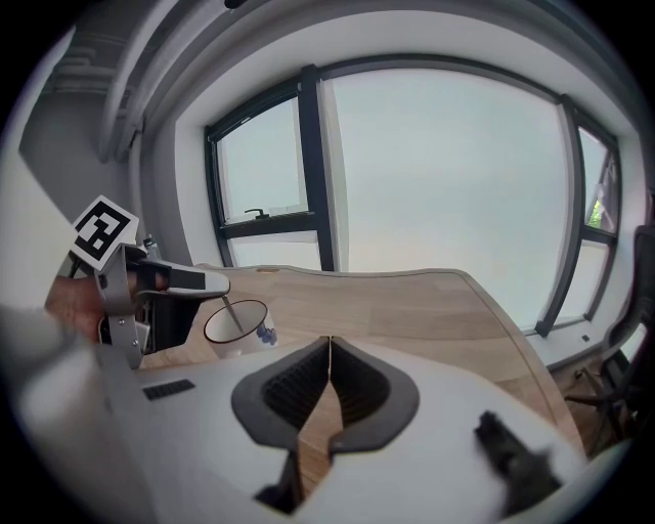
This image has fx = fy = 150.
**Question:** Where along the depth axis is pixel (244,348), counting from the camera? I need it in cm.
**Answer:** 12.5 cm

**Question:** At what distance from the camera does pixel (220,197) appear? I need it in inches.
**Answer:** 40.3 in

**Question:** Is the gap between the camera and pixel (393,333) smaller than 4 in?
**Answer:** no

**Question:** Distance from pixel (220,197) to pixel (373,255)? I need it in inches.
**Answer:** 48.0 in

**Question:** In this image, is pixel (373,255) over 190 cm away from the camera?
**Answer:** no

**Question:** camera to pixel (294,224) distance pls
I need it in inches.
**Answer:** 34.6 in

